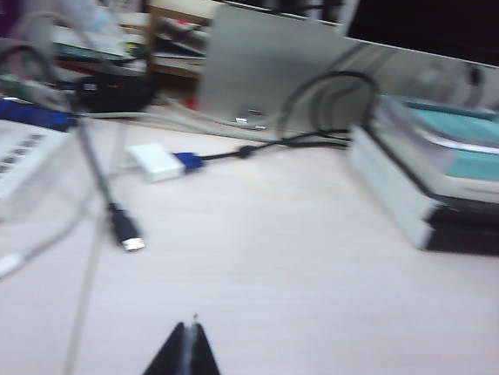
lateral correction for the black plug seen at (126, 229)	left
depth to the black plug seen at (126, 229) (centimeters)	33.0
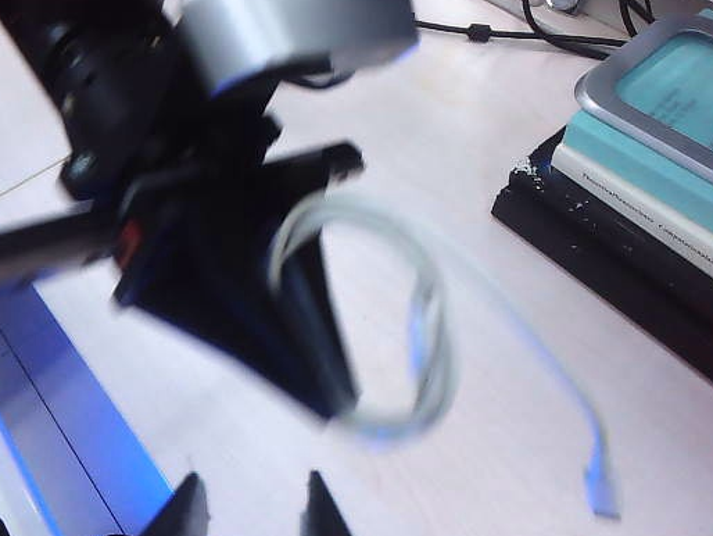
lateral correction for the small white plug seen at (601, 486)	right
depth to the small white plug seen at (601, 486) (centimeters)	39.5
